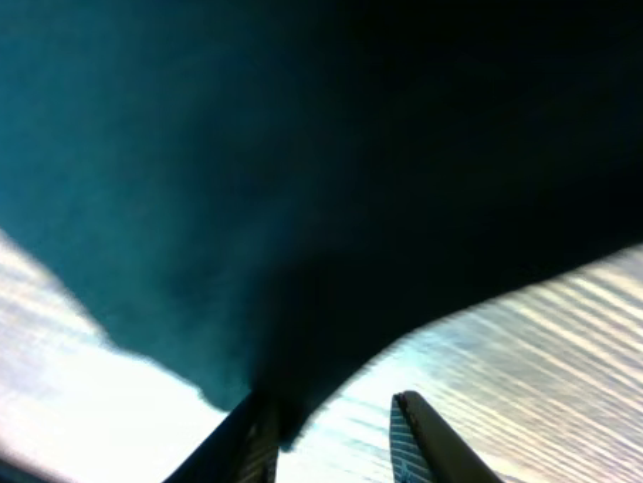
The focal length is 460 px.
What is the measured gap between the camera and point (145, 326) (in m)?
0.166

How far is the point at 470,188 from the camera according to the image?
10.7cm

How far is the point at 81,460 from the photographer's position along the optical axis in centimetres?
24.4

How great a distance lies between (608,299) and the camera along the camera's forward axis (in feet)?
0.365

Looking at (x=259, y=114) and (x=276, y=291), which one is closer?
(x=259, y=114)

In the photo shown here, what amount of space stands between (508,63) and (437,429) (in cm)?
7.1

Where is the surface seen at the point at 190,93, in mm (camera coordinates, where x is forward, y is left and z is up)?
(113, 32, 36)

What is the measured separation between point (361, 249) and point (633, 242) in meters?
0.064

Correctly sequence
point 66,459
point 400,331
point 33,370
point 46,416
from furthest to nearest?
point 66,459
point 46,416
point 33,370
point 400,331

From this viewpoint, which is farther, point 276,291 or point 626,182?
point 276,291

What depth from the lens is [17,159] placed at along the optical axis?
139mm

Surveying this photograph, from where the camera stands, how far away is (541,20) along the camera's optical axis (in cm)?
8.6

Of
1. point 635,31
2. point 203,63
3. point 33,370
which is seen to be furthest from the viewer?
point 33,370

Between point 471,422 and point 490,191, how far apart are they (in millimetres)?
84

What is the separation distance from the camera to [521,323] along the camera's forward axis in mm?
122

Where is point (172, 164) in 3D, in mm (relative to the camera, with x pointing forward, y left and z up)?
(126, 40, 21)

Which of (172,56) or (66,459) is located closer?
(172,56)

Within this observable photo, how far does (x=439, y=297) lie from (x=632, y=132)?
0.059 m

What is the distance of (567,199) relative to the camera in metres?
0.102

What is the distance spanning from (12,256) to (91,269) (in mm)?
33

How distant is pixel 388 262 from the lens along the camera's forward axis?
124 mm

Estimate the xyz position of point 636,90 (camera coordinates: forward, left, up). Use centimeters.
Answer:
(8.7, -6.1, 2.9)

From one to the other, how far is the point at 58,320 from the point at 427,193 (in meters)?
0.149
